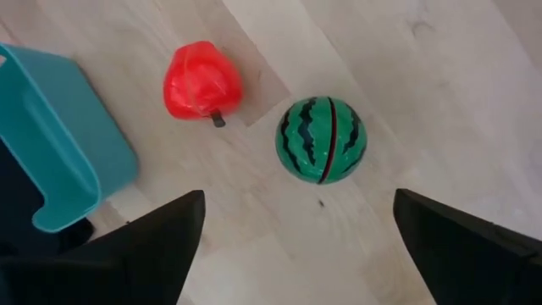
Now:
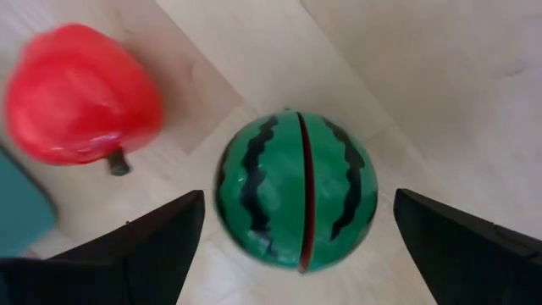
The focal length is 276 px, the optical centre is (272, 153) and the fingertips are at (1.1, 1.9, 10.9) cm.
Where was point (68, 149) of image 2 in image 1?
[195, 107]
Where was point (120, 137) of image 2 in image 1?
[222, 104]
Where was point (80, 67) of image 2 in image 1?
[207, 64]
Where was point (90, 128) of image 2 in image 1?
[208, 96]
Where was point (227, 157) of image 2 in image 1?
[289, 113]
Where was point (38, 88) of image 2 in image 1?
[184, 74]
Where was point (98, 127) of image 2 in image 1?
[213, 96]
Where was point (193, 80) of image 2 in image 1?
[260, 80]
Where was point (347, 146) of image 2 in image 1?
[354, 117]
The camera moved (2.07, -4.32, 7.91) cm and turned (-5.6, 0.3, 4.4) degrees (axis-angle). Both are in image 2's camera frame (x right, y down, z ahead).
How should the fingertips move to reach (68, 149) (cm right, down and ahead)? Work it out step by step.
Same point in image 1: (195, 107)
Lens distortion: small
Corrected for the turn = (195, 107) rotated by (5.6, -0.3, -4.4) degrees = (187, 85)
Shift in x = 187 − 68 = 119 px
Pixels from centre = 187 − 272 = -85 px
Depth = (focal length × move right − pixels from centre × move ahead) / shift = (276 × 2.07 − (-85) × 7.91) / 119 = (571.32 − (-672.35)) / 119 = 1243.67 / 119 = 10.5 cm
Right of the camera = (x − centre x) × depth / focal length = (68 − 272) × 10.5 / 276 = -7.8 cm
Down from the camera = (y − centre y) × depth / focal length = (149 − 153) × 10.5 / 276 = -0.2 cm
From the fingertips = (right, down, depth) − fingertips = (-7.8, -0.2, 10.5) − (1.1, 1.9, 10.9) = (-8.9, -2.1, -0.4) cm
Would closing now pinch that exact spot? no
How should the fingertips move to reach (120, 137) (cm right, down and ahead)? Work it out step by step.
Same point in image 1: (222, 104)
Lens distortion: small
Corrected for the turn = (222, 104) rotated by (5.6, -0.3, -4.4) degrees = (215, 80)
Shift in x = 215 − 120 = 95 px
Pixels from centre = 215 − 272 = -57 px
Depth = (focal length × move right − pixels from centre × move ahead) / shift = (276 × 2.07 − (-57) × 7.91) / 95 = (571.32 − (-450.87)) / 95 = 1022.19 / 95 = 10.8 cm
Right of the camera = (x − centre x) × depth / focal length = (120 − 272) × 10.8 / 276 = -5.9 cm
Down from the camera = (y − centre y) × depth / focal length = (137 − 153) × 10.8 / 276 = -0.6 cm
From the fingertips = (right, down, depth) − fingertips = (-5.9, -0.6, 10.8) − (1.1, 1.9, 10.9) = (-7.0, -2.5, -0.1) cm
Would closing now pinch that exact spot? no
